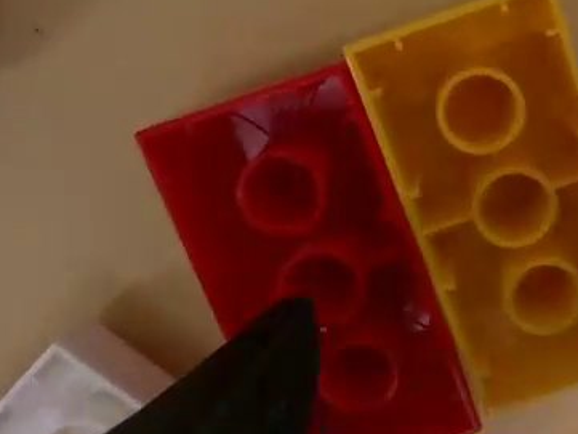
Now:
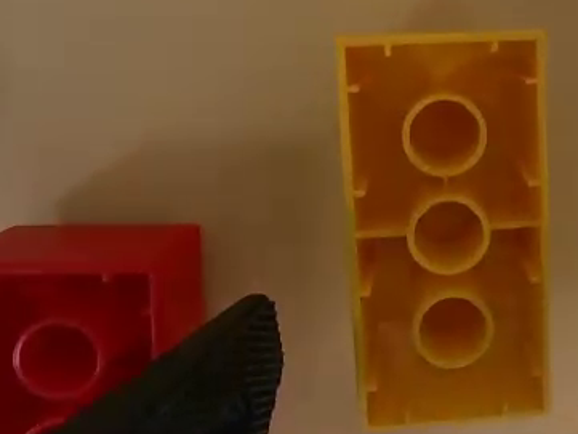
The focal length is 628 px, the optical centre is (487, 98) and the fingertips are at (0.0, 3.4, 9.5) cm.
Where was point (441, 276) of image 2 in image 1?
[518, 249]
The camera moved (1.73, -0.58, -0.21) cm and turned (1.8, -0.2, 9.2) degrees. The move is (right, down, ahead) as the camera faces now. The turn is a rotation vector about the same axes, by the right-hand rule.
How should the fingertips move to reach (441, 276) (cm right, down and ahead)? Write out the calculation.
Same point in image 1: (518, 249)
Lens distortion: small
Without the rotation = (518, 249) rotated by (-1.8, 0.2, -9.2) degrees = (546, 263)
Shift in x = 546 - 441 = 105 px
Pixels from centre = 546 - 487 = 59 px
Depth = (focal length × move right - pixels from centre × move ahead) / shift = (628 × 1.73 - 59 × (-0.21)) / 105 = (1086.44 - (-12.39)) / 105 = 1098.83 / 105 = 10.5 cm
Right of the camera = (x - centre x) × depth / focal length = (441 - 487) × 10.5 / 628 = -0.8 cm
Down from the camera = (y - centre y) × depth / focal length = (276 - 98) × 10.5 / 628 = 3.0 cm
Offset = (right, down, depth) - fingertips = (-0.8, 3.0, 10.5) - (0.0, 3.4, 9.5) = (-0.8, -0.4, 1.0) cm
Between the fingers? maybe
